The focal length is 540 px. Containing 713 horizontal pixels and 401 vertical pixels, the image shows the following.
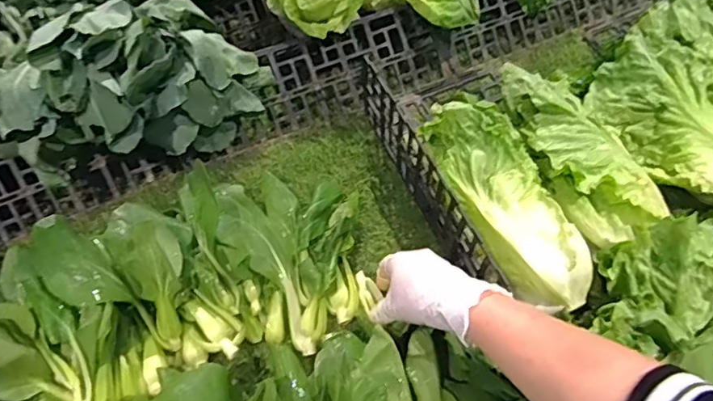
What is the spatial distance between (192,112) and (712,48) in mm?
590

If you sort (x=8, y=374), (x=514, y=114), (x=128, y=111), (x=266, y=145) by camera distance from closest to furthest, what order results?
(x=8, y=374) < (x=128, y=111) < (x=514, y=114) < (x=266, y=145)

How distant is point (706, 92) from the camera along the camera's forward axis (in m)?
0.612

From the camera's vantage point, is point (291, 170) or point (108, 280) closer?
point (108, 280)

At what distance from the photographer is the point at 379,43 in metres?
0.701

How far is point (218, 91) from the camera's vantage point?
0.619m

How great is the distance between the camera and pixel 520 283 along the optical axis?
20.58 inches

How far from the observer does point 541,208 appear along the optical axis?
52.1 centimetres

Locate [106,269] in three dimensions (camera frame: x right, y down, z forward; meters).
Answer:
(-0.229, 0.063, 0.495)

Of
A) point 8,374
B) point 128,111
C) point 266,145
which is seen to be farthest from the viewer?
point 266,145

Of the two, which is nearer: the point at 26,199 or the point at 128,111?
the point at 128,111

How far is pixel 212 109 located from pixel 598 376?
18.48 inches

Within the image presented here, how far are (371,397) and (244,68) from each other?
16.02 inches

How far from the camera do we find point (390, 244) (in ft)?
2.009

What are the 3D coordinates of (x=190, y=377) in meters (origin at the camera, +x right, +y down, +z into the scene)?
(-0.137, 0.146, 0.445)

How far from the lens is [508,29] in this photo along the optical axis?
2.480ft

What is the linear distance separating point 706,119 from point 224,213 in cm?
53.1

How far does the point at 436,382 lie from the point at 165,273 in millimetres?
264

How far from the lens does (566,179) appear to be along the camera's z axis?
557 millimetres

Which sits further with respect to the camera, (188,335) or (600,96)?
(600,96)

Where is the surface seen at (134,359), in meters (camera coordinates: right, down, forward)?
(-0.205, 0.146, 0.498)

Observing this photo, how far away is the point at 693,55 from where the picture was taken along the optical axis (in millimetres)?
627

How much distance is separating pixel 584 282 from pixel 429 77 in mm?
349
